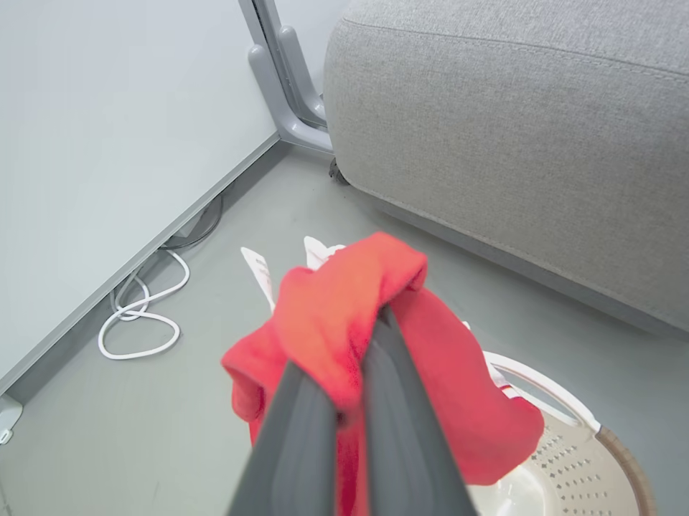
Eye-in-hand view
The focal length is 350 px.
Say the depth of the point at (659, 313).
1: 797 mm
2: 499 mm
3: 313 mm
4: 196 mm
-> 3
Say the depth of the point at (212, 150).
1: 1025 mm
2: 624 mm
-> 2
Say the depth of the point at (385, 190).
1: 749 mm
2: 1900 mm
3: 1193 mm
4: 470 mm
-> 4
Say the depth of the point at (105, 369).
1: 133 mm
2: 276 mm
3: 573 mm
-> 3
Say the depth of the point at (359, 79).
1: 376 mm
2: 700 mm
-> 1
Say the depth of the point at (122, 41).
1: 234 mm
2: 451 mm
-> 2
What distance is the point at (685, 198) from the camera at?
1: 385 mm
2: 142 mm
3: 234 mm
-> 3
